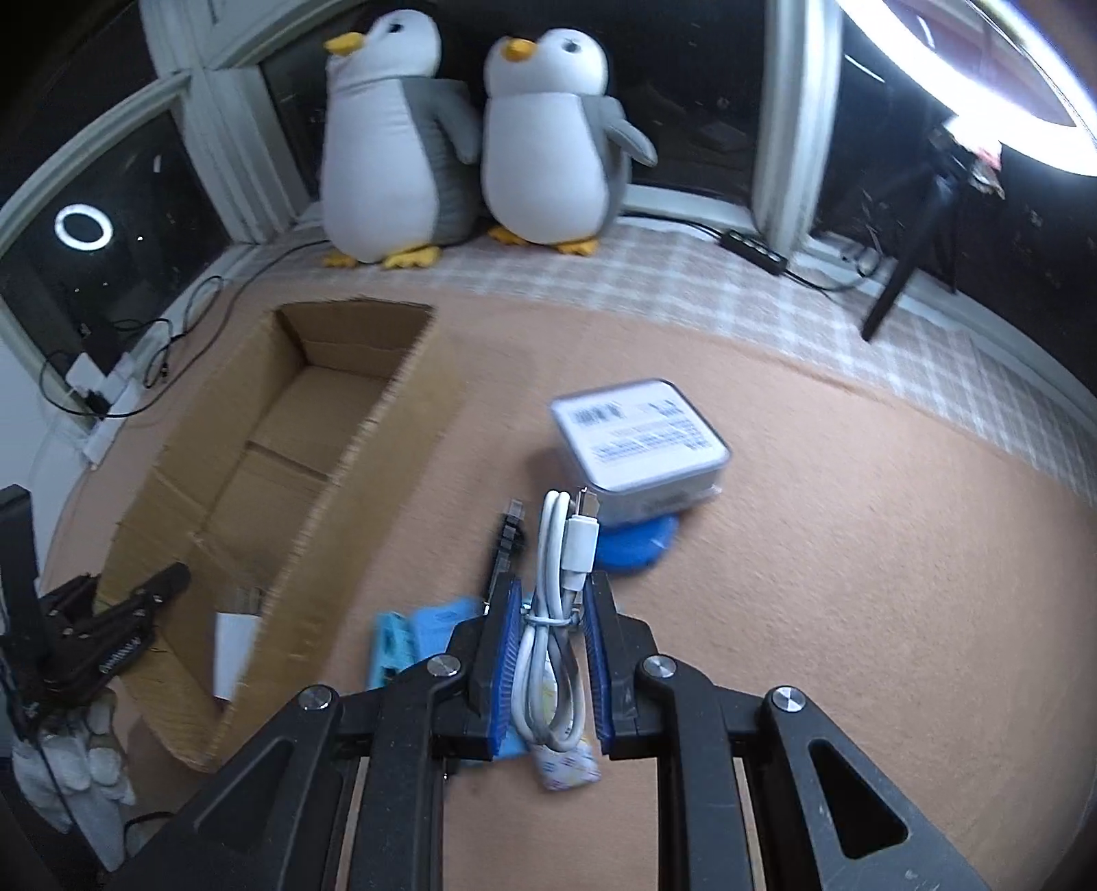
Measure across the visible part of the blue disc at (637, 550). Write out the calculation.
Real size ≈ 2.1 cm
Endpoints: (633, 524), (641, 570)
Size in pixels = √((641 - 633)² + (570 - 524)²) = 47 px
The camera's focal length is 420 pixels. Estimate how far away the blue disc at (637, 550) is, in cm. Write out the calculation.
Distance from the camera = focal length × real size / size in pixels = 420 × 2.1 / 47 = 18.8 cm
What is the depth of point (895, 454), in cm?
20.3
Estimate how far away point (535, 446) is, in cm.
23.2
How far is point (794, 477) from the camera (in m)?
0.205
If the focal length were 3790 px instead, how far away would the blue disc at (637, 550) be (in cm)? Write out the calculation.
Distance from the camera = focal length × real size / size in pixels = 3790 × 2.1 / 47 = 169.3 cm
